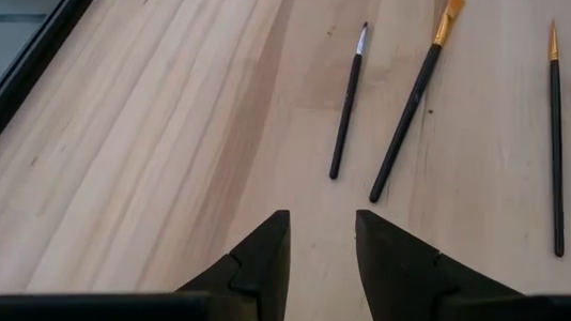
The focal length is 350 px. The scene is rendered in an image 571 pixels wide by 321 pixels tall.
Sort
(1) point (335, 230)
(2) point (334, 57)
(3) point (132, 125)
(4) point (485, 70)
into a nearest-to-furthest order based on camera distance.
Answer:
(1) point (335, 230)
(4) point (485, 70)
(2) point (334, 57)
(3) point (132, 125)

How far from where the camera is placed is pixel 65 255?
0.257m

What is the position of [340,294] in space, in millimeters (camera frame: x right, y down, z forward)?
(32, 77, 195)

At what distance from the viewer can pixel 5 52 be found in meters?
2.054

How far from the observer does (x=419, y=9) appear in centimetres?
28.0

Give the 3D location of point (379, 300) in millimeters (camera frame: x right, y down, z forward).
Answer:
(23, 34, 84)

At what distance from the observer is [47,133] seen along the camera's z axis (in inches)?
12.86

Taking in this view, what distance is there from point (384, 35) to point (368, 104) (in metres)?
0.067

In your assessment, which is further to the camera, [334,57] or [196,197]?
[334,57]

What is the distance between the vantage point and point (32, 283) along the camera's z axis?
25.3 centimetres

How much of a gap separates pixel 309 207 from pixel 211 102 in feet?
0.421

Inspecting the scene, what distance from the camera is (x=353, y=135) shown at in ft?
0.791

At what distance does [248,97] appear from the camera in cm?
28.2

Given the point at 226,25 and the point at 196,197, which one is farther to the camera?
the point at 226,25

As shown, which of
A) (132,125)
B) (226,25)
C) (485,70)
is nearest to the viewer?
(485,70)

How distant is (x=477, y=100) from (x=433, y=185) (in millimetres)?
70

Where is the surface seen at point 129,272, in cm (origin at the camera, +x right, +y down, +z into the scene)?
(-10.7, 7.7, 23.7)

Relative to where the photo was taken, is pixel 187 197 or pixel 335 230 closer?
pixel 335 230

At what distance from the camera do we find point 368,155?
0.757ft

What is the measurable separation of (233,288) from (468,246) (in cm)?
17.2

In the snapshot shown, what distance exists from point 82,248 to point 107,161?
7.3cm

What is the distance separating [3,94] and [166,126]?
0.191 m

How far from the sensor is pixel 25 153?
321mm
